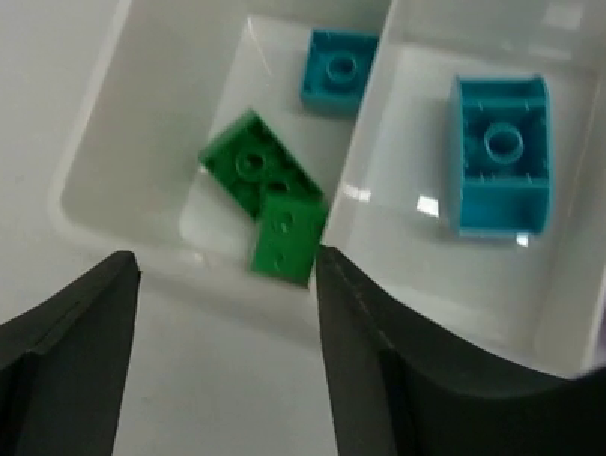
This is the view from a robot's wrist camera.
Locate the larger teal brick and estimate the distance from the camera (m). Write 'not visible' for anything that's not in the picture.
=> <501, 154>, 0.225 metres
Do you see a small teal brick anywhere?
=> Yes
